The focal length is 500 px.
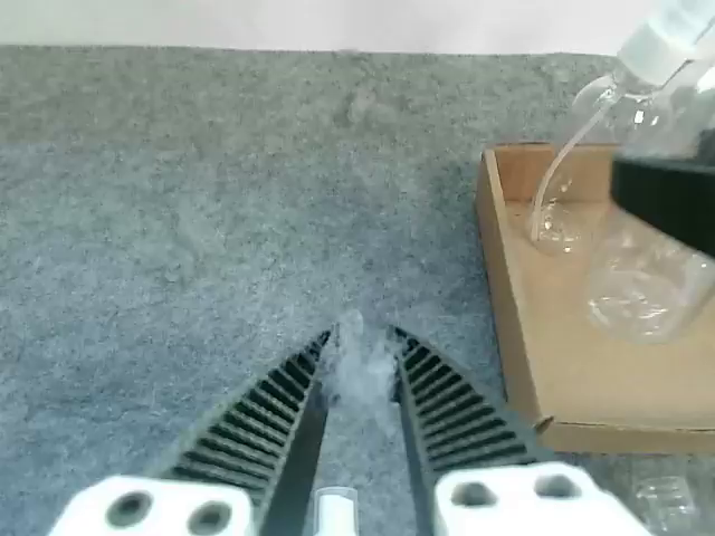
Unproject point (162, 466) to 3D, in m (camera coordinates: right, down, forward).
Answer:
(-0.032, 0.033, 0.084)

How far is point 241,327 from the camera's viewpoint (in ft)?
0.848

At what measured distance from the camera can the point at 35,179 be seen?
31.7 centimetres

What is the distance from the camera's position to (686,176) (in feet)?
0.415

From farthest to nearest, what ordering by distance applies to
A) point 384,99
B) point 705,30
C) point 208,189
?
point 384,99 → point 208,189 → point 705,30

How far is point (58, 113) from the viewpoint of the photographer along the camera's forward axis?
1.154 ft

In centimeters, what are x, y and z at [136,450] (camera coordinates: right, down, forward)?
(-9.7, 8.1, 22.4)

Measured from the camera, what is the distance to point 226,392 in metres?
0.239

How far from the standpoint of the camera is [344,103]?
36.0cm

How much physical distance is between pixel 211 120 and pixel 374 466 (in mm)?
252

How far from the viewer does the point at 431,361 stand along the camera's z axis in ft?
0.383

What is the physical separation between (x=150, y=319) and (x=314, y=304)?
0.085 m

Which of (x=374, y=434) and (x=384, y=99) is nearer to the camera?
(x=374, y=434)

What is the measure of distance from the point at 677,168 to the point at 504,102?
250mm

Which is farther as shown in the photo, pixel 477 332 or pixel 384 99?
pixel 384 99

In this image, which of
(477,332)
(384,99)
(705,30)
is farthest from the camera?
(384,99)

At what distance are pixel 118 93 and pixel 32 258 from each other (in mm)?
146

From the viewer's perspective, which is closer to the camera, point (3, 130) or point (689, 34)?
point (689, 34)

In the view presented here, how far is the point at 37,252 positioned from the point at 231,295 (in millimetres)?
116

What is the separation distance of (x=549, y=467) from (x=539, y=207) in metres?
0.234

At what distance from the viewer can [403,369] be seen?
4.56 inches

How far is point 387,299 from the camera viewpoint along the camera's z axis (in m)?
0.268

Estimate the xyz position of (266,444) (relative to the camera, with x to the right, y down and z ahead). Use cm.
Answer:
(-1.6, 3.2, 9.2)
